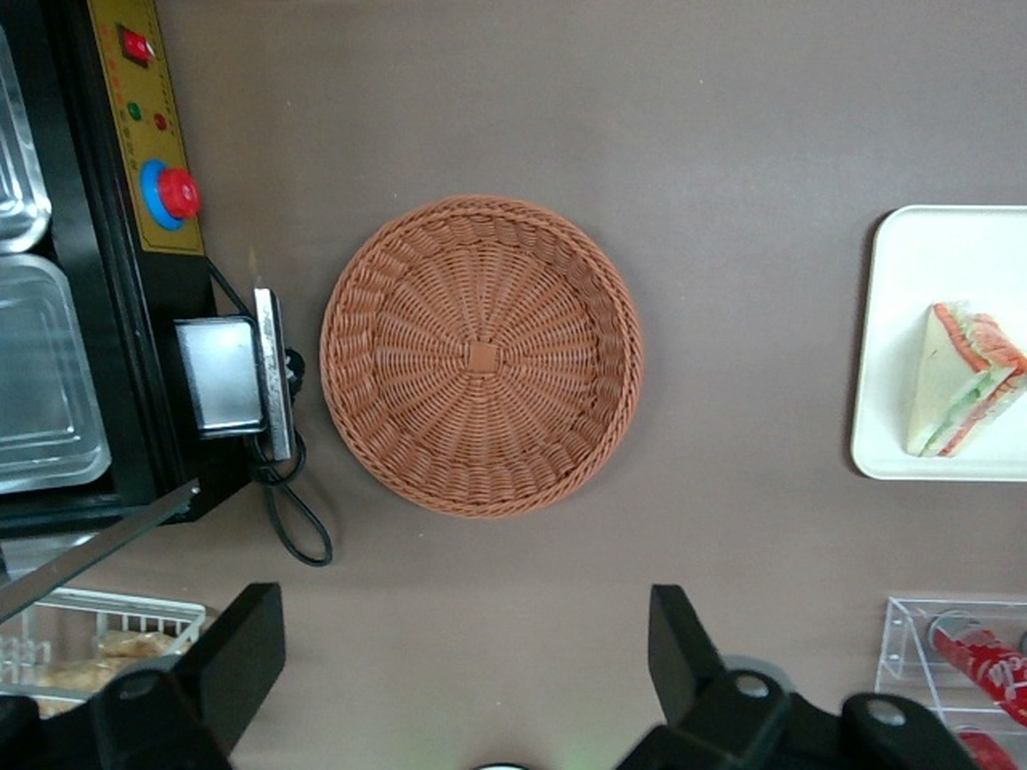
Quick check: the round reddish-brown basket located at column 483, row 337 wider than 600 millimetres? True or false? false
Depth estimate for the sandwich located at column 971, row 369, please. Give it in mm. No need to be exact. about 517 millimetres
